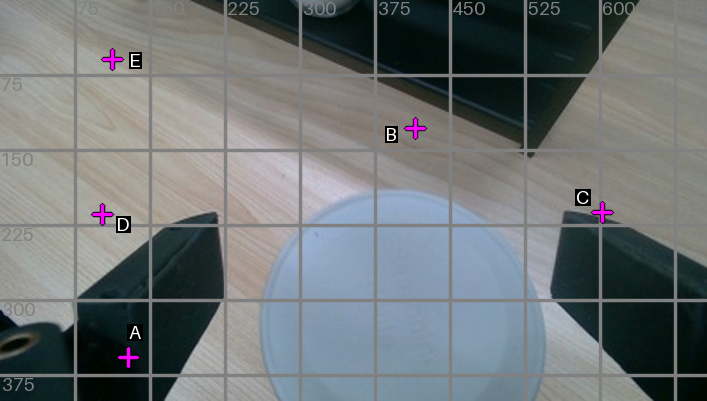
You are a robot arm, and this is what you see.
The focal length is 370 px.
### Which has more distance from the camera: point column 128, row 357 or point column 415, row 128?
point column 415, row 128

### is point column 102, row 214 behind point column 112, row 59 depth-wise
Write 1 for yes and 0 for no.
0

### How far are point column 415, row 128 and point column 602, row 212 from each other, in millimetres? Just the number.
140

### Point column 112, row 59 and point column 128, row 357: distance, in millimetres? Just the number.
353

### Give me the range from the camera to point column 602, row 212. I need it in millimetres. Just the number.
250

